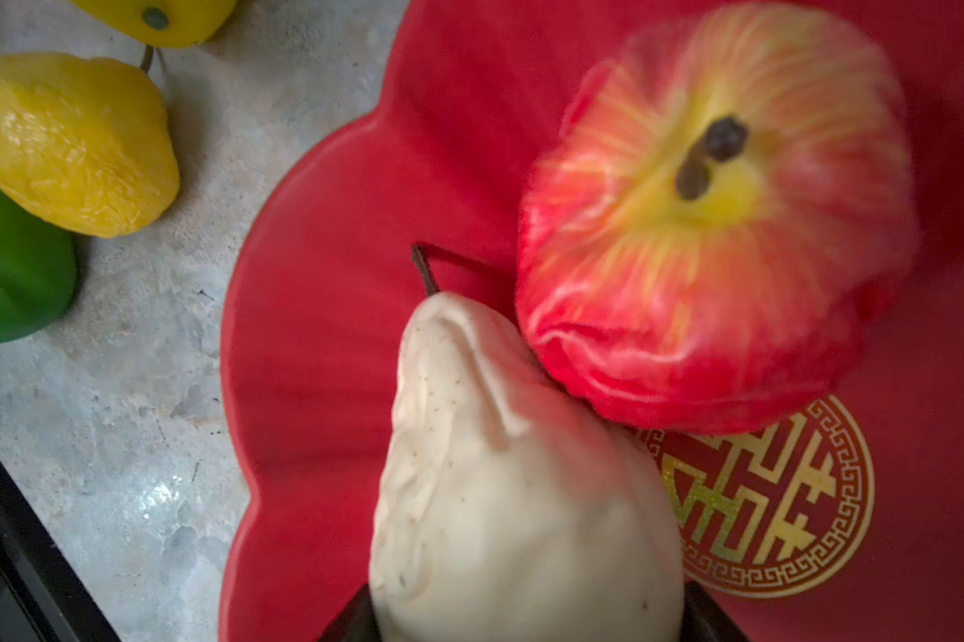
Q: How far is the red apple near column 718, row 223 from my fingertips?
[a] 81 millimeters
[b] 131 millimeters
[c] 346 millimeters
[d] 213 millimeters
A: [a] 81 millimeters
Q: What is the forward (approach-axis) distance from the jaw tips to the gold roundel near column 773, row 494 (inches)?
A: 1.0 inches.
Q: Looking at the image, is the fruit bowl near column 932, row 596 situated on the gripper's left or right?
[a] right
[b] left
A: [a] right
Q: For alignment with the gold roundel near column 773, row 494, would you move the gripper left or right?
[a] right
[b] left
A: [a] right
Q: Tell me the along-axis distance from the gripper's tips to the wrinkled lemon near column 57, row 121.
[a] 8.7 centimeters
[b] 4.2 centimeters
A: [a] 8.7 centimeters
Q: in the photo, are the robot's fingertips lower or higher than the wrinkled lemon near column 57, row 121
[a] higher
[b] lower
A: [b] lower
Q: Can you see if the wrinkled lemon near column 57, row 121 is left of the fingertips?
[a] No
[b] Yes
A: [b] Yes
